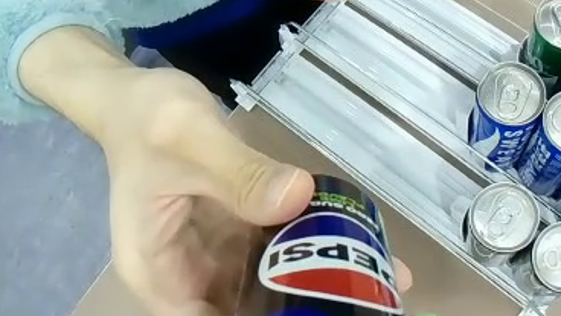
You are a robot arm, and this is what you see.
For the can at (508, 107), the width is 5.0cm.
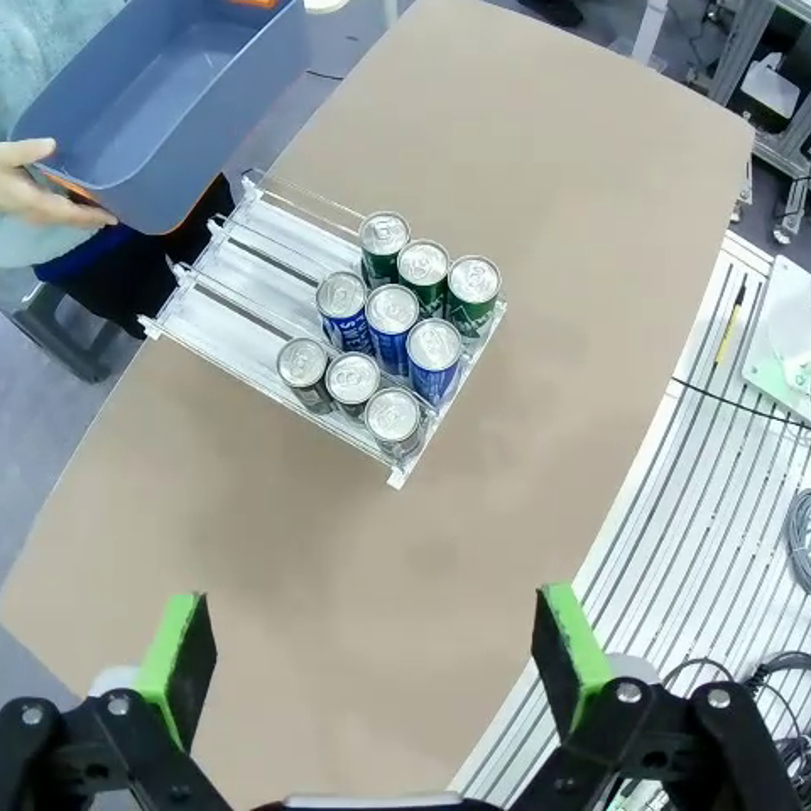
For the green can at (475, 279), the width is 4.6cm.
